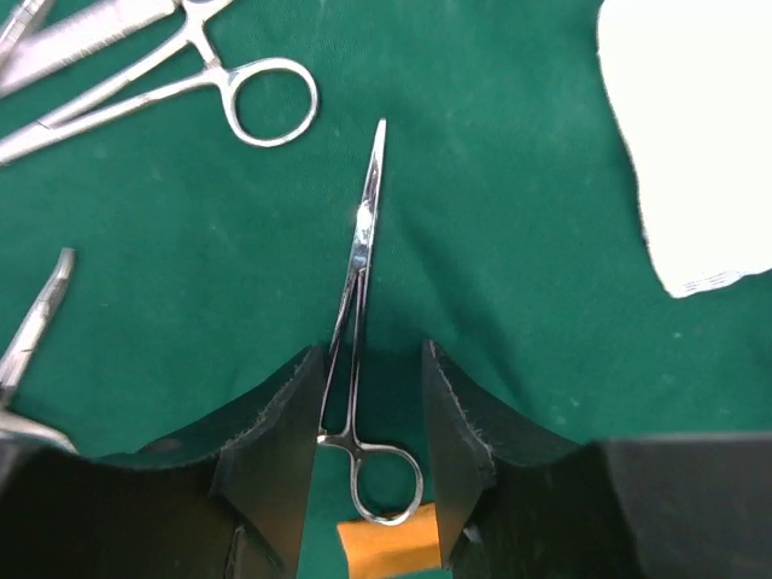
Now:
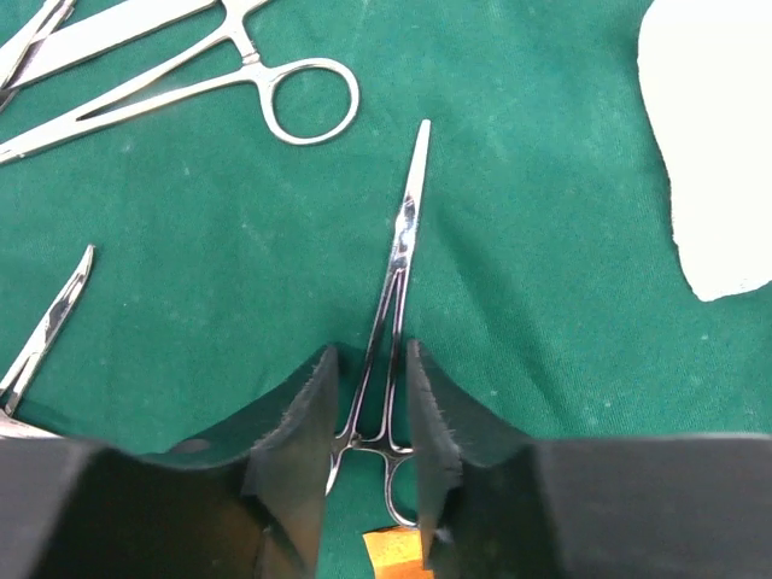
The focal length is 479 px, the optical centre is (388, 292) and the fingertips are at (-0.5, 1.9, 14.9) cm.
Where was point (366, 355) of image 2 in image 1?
[329, 353]
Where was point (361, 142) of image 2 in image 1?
[322, 143]
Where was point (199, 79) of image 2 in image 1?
[165, 83]
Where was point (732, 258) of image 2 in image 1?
[704, 254]
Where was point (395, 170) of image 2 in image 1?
[356, 169]
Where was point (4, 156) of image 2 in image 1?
out of view
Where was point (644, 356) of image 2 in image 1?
[614, 354]
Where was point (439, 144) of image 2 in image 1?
[398, 142]
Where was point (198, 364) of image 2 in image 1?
[174, 362]
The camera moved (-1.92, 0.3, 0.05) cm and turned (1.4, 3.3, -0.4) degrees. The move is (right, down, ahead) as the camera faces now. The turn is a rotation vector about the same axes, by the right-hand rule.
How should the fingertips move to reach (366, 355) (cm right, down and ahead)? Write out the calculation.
In image 1: (329, 353)
Lens distortion: small
Without the rotation = (329, 353) rotated by (-1.4, -3.3, 0.4) degrees = (300, 365)
Disparity in x = 300 - 366 = -66 px
Pixels from centre = 300 - 388 = -88 px
Depth = (focal length * move right - pixels from centre * move ahead) / disparity = (479 * (-1.92) - (-88) * 0.05) / (-66) = (-919.68 - (-4.4)) / (-66) = -915.28 / (-66) = 13.9 cm
Right of the camera = (x - centre x) * depth / focal length = (366 - 388) * 13.9 / 479 = -0.6 cm
Down from the camera = (y - centre y) * depth / focal length = (355 - 292) * 13.9 / 479 = 1.8 cm
From the fingertips = (right, down, depth) - fingertips = (-0.6, 1.8, 13.9) - (-0.5, 1.9, 14.9) = (-0.1, -0.1, -1.0) cm
Between the fingers? yes
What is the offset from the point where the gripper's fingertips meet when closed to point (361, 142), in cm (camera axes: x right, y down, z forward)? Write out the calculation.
In image 1: (322, 143)
Lens distortion: small
Without the rotation = (322, 143) rotated by (-1.4, -3.3, 0.4) degrees = (295, 154)
Disparity in x = 295 - 361 = -66 px
Pixels from centre = 295 - 388 = -93 px
Depth = (focal length * move right - pixels from centre * move ahead) / disparity = (479 * (-1.92) - (-93) * 0.05) / (-66) = (-919.68 - (-4.65)) / (-66) = -915.03 / (-66) = 13.9 cm
Right of the camera = (x - centre x) * depth / focal length = (361 - 388) * 13.9 / 479 = -0.8 cm
Down from the camera = (y - centre y) * depth / focal length = (142 - 292) * 13.9 / 479 = -4.4 cm
From the fingertips = (right, down, depth) - fingertips = (-0.8, -4.4, 13.9) - (-0.5, 1.9, 14.9) = (-0.3, -6.3, -1.0) cm
Between the fingers? no
